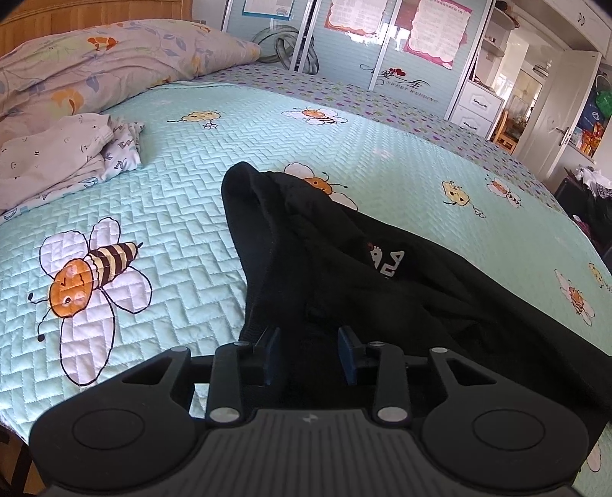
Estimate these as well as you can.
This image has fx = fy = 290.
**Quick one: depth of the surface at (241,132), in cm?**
About 52.6 cm.

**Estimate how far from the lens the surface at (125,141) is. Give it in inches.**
About 14.3 in.

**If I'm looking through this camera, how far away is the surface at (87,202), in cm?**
About 29.3 cm.

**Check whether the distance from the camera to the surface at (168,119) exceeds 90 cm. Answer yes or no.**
No.

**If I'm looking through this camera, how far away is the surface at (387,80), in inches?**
About 77.8 in.

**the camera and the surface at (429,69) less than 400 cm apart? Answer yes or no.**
Yes.

